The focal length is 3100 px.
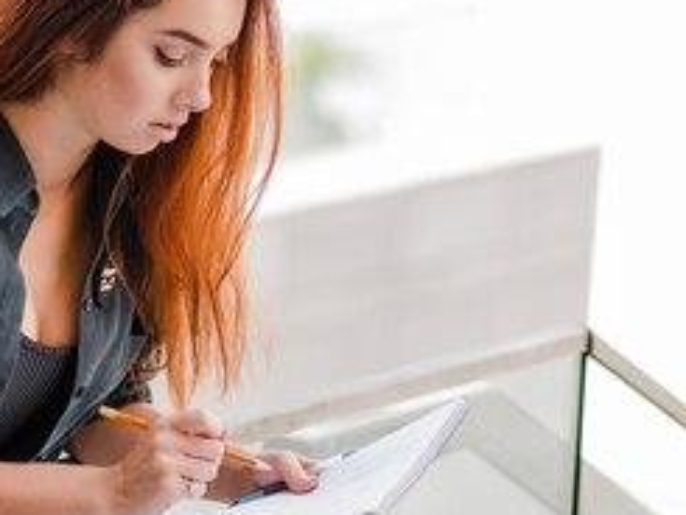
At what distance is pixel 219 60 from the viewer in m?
3.00

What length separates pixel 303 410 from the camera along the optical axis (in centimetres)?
329

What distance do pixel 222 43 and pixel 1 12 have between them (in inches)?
8.3

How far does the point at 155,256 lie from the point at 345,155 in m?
12.5

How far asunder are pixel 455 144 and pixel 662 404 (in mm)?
11933

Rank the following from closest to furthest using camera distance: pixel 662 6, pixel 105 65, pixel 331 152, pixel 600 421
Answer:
pixel 105 65 → pixel 600 421 → pixel 662 6 → pixel 331 152

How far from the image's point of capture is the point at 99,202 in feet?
9.97

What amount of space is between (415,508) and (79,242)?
69 centimetres

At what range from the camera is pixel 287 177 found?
14.7 metres

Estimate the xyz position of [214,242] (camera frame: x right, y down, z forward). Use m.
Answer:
(-0.13, -0.02, 3.08)

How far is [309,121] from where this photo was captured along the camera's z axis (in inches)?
641

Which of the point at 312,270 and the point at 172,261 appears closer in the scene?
the point at 172,261

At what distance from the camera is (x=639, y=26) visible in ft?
44.4

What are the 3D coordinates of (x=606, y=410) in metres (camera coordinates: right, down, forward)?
(0.32, 0.19, 3.77)

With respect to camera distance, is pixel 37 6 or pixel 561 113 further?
pixel 561 113

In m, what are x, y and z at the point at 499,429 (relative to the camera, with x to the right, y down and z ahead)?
(0.18, 0.20, 3.64)

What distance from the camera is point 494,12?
1423 centimetres

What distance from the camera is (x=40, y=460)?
118 inches

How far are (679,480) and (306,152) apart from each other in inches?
460

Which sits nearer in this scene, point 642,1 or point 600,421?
point 600,421

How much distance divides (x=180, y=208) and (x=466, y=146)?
495 inches

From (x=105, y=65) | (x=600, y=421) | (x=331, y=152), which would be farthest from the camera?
(x=331, y=152)

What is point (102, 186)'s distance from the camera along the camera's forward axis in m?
3.04
